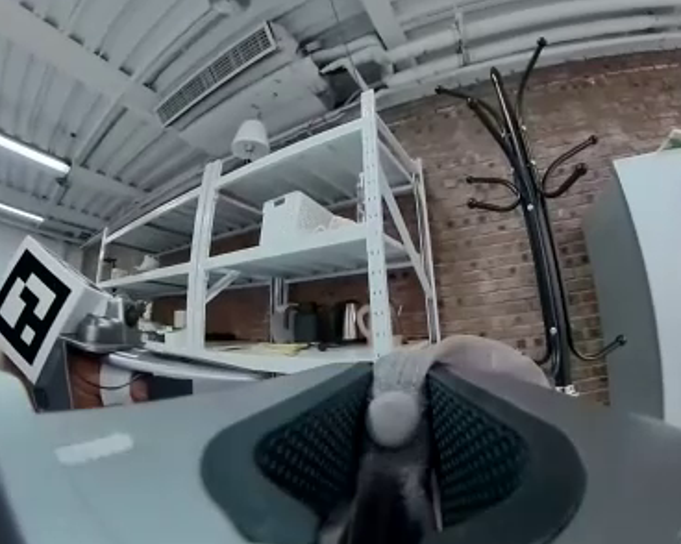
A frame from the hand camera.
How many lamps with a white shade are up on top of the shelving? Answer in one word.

One

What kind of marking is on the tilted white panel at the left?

black and white square code

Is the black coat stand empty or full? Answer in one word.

Empty

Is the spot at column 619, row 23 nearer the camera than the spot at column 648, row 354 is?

no

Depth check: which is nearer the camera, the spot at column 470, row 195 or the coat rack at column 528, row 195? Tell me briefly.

Pretty sure it's the coat rack at column 528, row 195.

